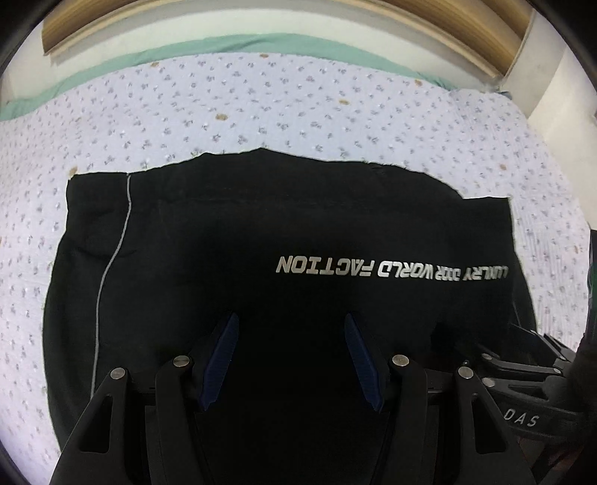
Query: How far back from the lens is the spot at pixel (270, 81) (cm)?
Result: 33
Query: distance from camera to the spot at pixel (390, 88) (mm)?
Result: 362
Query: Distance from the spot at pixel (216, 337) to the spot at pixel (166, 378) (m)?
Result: 0.03
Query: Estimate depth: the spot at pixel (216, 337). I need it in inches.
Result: 4
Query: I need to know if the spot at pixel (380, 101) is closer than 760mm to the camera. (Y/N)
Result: Y
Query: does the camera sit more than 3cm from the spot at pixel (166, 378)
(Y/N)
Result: Y
